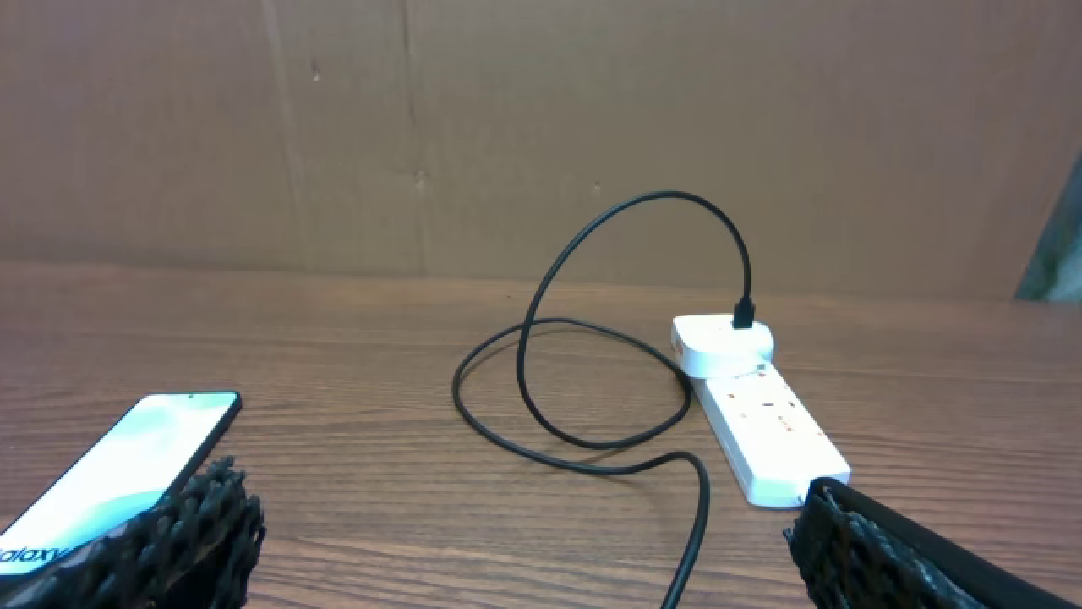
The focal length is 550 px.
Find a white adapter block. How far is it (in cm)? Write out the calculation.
Pixel: (719, 349)
Opposite edges: (722, 315), (722, 376)
Size in the image = 376 − 315 = 61 px
Physical size ≈ 4.6 cm
Depth = focal length × physical size / size in the image = 550 × 4.6 / 61 = 41.5 cm
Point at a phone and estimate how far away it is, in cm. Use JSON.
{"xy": [141, 464], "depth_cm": 34.7}
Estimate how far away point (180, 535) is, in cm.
7.2
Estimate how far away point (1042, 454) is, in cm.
36.9
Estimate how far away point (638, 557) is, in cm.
29.7
